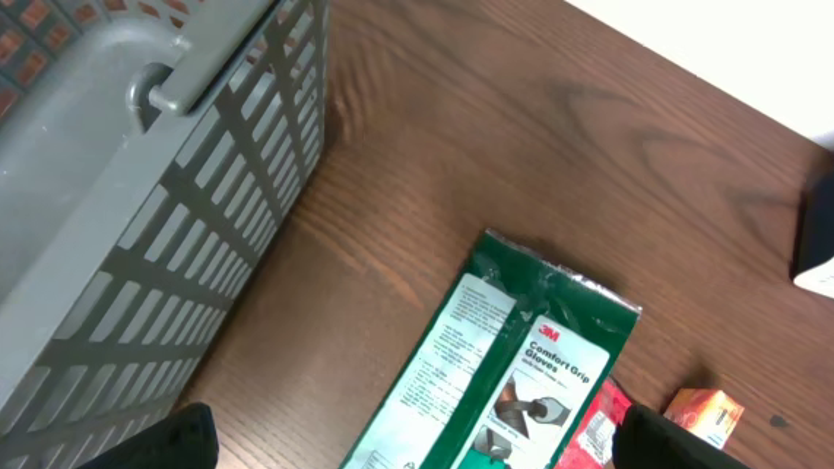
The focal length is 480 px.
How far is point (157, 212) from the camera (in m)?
0.181
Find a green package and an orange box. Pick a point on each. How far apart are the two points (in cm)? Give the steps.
Green package: pixel (469, 431), depth ≈ 35.3 cm
Orange box: pixel (706, 411), depth ≈ 35.5 cm
Difference across the image ≈ 18.0 cm
Depth difference = 35.5 - 35.3 = 0.2 cm
Distance = √(difference across the image² + depth difference²) = √(18.0² + 0.2²) = 18.0 cm
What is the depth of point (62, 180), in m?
0.388
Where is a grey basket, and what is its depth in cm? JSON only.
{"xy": [60, 110], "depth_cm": 40.0}
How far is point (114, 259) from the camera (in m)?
0.172
